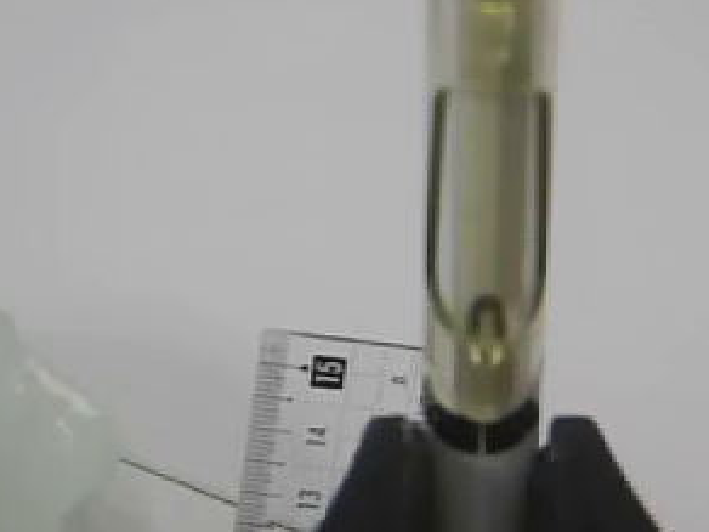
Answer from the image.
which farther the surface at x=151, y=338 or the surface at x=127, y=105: The surface at x=127, y=105.
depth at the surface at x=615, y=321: 416 mm.
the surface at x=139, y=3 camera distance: 668 mm.
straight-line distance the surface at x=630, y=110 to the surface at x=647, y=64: 48 mm.
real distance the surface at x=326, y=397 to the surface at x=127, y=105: 413 mm.
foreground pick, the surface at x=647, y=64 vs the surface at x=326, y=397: The surface at x=326, y=397.
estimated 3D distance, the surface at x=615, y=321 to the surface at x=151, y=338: 163 mm.
